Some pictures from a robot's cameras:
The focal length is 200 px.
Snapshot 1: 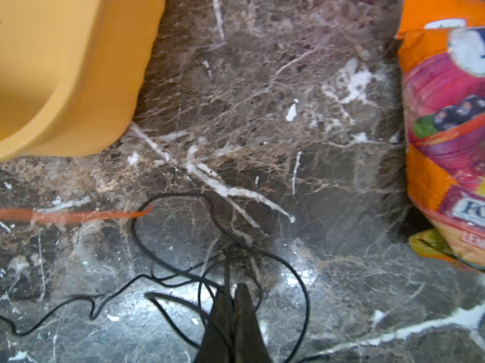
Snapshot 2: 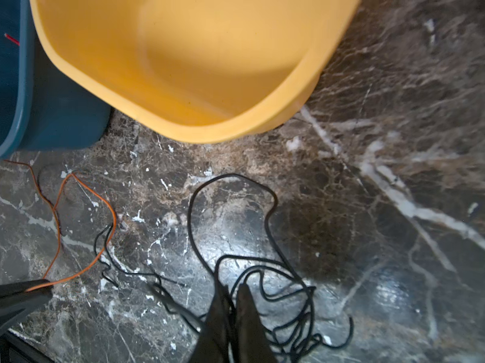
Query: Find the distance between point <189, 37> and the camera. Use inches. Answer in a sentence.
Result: The camera is 5.5 in from point <189, 37>.
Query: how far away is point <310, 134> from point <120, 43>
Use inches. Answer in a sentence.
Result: I get 5.6 in.
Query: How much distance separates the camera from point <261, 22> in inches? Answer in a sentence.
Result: That's 4.8 in.
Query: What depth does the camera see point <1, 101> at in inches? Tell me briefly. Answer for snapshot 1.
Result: 5.2 in from the camera.
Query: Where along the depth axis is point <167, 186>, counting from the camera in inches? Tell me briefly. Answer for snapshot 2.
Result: 6.3 in from the camera.
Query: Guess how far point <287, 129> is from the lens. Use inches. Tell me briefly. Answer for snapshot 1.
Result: Depth: 5.5 in.
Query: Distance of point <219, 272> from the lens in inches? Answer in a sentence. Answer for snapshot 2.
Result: The camera is 5.9 in from point <219, 272>.
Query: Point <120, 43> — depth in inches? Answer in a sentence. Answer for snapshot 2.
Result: I'd estimate 5.5 in.
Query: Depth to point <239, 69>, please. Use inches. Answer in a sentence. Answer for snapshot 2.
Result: It's roughly 5.1 in from the lens.
